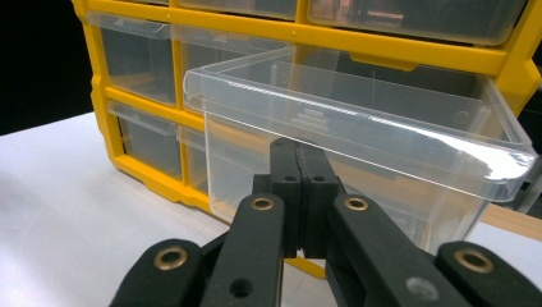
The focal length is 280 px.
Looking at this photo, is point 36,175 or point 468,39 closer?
point 468,39

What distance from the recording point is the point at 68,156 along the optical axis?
40.8 centimetres

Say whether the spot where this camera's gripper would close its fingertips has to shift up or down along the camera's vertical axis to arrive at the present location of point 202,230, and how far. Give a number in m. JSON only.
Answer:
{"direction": "down", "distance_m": 0.079}

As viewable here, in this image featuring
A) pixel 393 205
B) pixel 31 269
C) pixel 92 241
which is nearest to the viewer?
pixel 393 205

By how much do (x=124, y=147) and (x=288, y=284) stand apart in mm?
279

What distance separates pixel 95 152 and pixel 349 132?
44.4 centimetres

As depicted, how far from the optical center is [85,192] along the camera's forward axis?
1.127ft

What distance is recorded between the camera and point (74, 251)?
0.879 ft

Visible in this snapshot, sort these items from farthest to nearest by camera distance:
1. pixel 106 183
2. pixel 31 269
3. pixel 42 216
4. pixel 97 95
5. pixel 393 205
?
1. pixel 106 183
2. pixel 97 95
3. pixel 42 216
4. pixel 31 269
5. pixel 393 205

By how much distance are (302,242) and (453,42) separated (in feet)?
0.49

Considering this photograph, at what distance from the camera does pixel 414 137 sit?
0.08 m

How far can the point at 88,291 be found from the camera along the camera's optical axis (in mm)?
235

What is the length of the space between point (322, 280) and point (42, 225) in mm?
295

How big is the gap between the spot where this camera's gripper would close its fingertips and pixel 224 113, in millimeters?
42

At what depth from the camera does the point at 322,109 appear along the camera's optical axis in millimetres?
94

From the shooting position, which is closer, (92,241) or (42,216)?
(92,241)

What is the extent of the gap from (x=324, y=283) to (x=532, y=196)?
1539mm

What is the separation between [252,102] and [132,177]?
0.33 metres

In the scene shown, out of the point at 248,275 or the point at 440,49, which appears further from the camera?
the point at 440,49

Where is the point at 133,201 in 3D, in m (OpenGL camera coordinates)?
(-0.167, -0.059, -0.337)

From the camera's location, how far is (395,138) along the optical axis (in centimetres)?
8.5

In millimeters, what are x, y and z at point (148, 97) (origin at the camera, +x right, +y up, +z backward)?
(-133, 60, -302)

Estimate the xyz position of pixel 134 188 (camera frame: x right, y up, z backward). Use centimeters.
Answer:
(-17.5, -4.6, -35.8)

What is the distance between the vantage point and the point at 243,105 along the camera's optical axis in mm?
117

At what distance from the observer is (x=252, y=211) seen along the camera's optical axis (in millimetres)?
70

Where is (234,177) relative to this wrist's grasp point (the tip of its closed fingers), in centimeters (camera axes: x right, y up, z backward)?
(-3.0, -0.8, -5.3)

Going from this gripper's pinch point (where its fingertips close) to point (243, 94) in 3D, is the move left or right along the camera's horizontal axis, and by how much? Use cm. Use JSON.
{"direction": "left", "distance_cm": 2.0}
